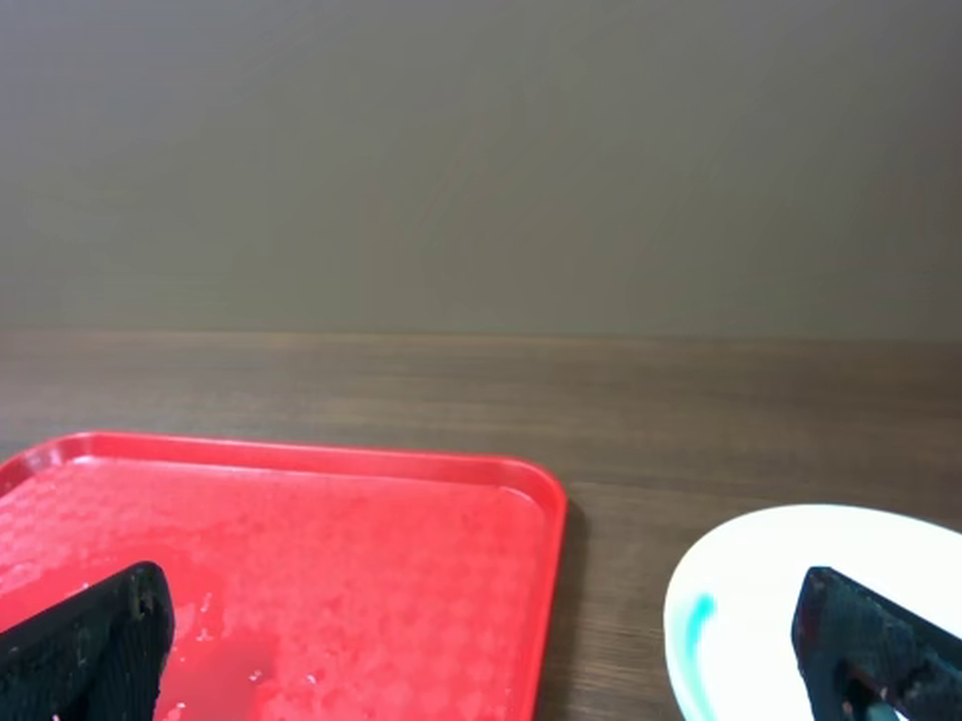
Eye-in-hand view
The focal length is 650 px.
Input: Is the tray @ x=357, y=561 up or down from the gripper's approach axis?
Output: down
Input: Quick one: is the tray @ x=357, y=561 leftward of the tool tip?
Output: yes
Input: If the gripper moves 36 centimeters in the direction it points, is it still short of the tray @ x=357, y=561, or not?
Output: no
